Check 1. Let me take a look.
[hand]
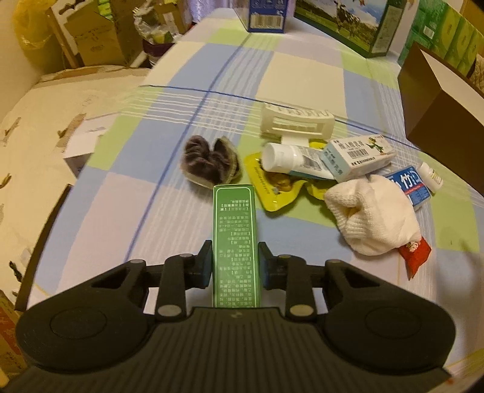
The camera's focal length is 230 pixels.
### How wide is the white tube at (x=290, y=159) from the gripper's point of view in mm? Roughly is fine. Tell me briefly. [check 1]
Looks like 30 mm.

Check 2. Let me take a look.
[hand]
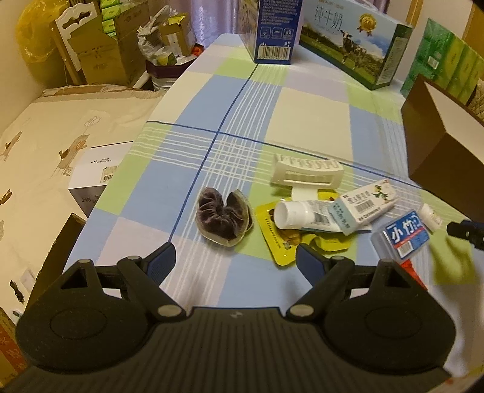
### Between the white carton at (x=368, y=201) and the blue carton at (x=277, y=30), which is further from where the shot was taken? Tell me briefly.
The blue carton is more distant.

